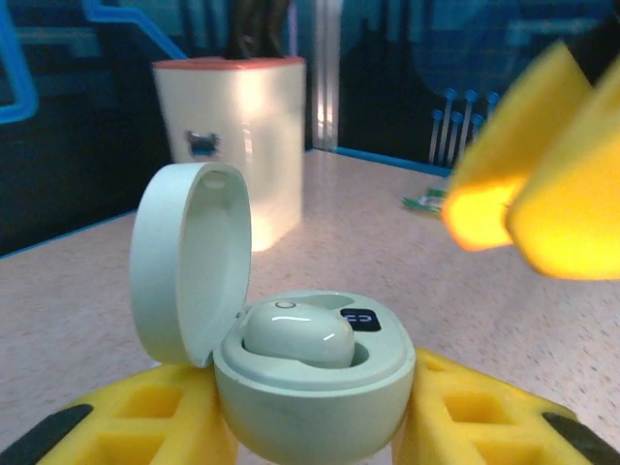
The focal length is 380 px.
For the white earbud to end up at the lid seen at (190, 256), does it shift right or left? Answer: Left
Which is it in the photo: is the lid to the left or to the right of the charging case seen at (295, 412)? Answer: Left
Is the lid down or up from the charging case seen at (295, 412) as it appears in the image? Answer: Up
